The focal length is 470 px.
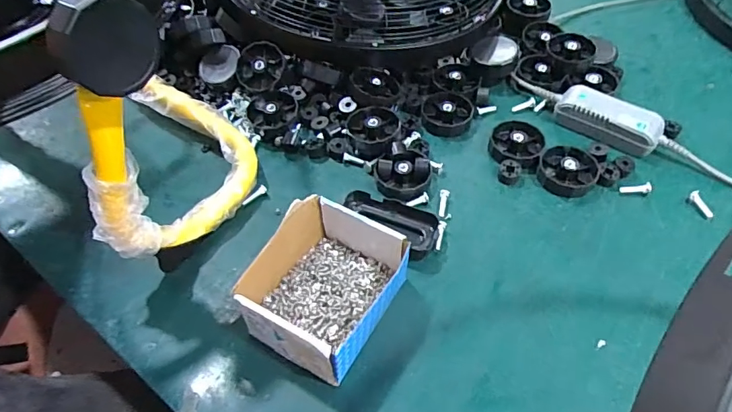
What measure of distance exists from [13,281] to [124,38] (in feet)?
1.82

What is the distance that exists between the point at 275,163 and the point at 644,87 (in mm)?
523

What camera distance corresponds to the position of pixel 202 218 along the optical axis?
502mm

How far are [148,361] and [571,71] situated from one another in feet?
2.03

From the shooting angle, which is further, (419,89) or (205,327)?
(419,89)

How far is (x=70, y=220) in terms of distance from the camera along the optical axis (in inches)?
21.37

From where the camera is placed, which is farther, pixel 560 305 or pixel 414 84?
pixel 414 84

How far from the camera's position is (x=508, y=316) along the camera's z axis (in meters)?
0.46

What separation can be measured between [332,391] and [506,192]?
0.30 metres

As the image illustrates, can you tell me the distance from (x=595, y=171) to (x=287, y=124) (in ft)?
1.25

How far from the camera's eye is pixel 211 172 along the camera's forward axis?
1.966 feet

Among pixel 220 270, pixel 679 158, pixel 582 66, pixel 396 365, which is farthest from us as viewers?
pixel 582 66

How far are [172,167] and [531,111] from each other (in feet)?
1.54

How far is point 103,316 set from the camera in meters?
0.47

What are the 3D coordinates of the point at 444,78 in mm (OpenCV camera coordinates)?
(109, -178, 657)

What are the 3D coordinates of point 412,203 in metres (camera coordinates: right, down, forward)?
(0.052, -0.003, 0.532)

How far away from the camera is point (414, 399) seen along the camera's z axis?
0.41 metres

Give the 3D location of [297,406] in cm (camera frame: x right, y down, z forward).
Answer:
(-5.9, 17.2, 40.6)

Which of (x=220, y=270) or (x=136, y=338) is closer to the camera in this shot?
(x=136, y=338)

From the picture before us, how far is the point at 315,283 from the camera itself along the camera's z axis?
462mm

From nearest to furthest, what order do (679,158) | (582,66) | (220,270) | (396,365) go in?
(396,365)
(220,270)
(679,158)
(582,66)

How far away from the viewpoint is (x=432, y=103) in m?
0.63

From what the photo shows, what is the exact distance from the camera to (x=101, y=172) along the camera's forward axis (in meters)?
0.37
